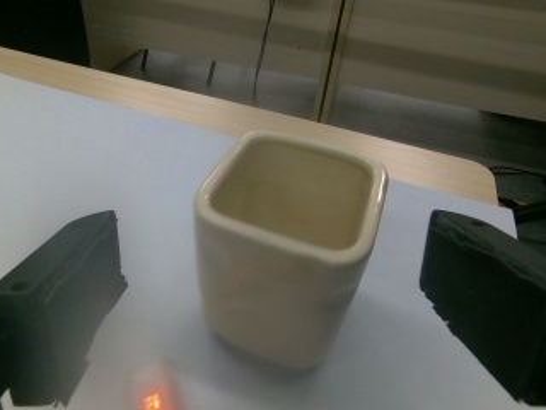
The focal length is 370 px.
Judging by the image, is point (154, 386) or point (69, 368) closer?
point (69, 368)

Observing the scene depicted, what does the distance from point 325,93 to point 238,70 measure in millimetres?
683

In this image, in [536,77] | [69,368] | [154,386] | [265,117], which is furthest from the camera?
[536,77]

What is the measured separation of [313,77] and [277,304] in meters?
1.43

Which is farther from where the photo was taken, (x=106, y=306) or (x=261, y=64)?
(x=261, y=64)

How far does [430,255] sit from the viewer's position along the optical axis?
3.77 inches

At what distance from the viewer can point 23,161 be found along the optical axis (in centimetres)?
33.4

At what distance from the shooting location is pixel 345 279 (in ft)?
0.51

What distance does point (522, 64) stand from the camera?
50.91 inches

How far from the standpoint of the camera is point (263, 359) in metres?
0.22

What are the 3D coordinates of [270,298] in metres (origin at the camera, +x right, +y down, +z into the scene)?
(-0.002, 0.043, 0.173)

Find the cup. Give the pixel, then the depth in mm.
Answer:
(287, 248), 149 mm

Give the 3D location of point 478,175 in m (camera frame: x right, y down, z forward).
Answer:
(0.220, -0.032, 0.420)

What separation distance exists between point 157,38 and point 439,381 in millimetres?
1661

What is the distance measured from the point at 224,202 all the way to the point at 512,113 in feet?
5.03

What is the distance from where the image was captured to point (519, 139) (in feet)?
5.64

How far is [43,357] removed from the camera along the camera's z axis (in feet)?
0.20

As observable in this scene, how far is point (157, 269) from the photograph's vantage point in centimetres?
26.3
